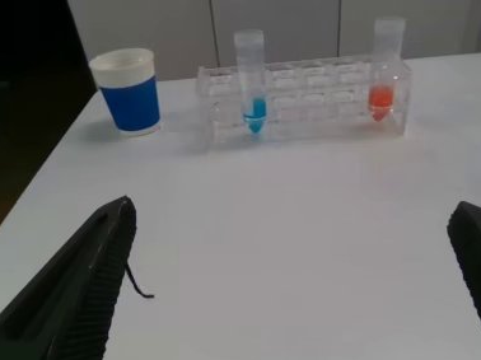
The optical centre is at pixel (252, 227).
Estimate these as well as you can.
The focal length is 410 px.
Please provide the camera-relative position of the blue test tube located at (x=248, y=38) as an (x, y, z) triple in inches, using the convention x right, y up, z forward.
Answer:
[-0.2, 7.9, 17.1]
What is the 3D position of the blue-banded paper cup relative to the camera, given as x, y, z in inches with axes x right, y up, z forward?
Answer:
[-5.9, 7.2, 18.8]
